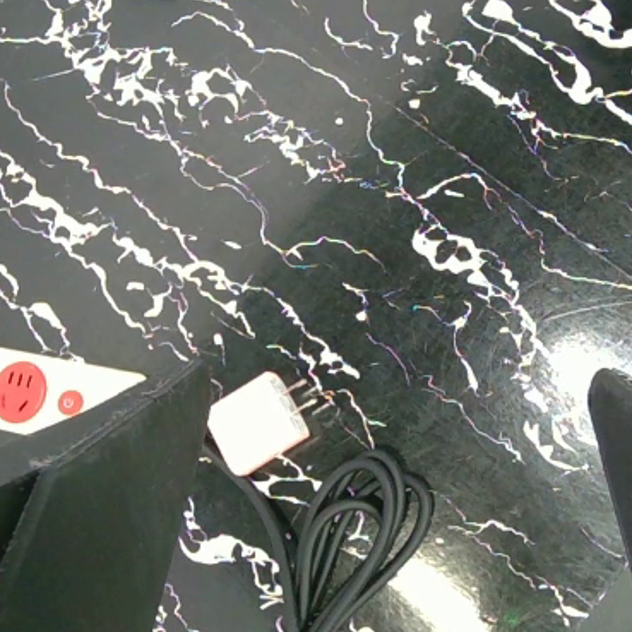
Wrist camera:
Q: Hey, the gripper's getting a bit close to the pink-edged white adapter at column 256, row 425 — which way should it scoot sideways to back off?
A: right
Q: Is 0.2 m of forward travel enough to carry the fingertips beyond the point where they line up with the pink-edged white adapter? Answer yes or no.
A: Yes.
